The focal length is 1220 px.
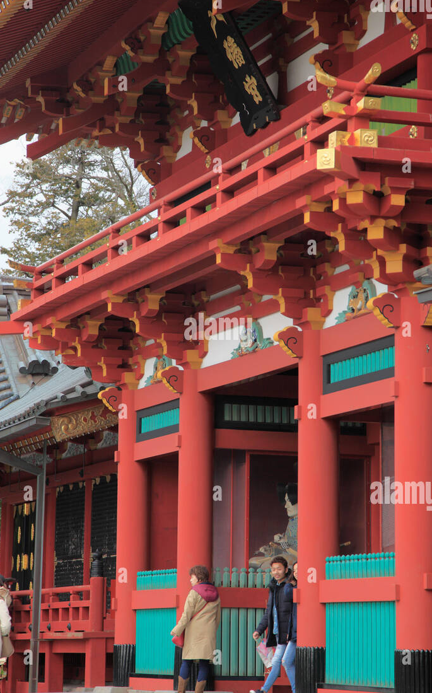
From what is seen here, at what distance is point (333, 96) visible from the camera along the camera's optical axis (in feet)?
40.6

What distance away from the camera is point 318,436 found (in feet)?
42.0

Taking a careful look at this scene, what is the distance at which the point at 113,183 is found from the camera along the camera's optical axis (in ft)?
137

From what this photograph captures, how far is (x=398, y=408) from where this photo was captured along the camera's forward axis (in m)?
11.5

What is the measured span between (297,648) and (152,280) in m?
4.46

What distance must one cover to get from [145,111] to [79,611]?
7597 mm

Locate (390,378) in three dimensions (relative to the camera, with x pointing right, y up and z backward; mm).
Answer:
(1679, -304, -11791)

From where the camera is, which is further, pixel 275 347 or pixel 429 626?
pixel 275 347

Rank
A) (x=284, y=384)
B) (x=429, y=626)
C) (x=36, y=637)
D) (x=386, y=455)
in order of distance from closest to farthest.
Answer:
1. (x=429, y=626)
2. (x=386, y=455)
3. (x=284, y=384)
4. (x=36, y=637)

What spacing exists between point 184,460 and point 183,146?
4513 millimetres

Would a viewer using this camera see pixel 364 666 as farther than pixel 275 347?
No

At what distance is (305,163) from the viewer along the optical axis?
10876 millimetres

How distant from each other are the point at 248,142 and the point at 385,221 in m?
4.14

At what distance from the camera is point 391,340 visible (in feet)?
38.9

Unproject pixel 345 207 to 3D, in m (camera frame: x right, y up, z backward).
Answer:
(1.15, 1.24, -10.93)

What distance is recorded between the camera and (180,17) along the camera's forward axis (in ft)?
48.0

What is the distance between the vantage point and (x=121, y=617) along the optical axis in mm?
16574

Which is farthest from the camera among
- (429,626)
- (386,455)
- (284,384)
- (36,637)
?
(36,637)

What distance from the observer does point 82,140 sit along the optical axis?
18.2m

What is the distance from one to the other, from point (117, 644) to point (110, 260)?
5513 mm

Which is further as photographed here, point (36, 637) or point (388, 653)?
point (36, 637)

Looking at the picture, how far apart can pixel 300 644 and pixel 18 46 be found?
8.44 m

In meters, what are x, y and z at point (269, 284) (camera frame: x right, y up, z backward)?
(0.58, 0.67, -13.17)
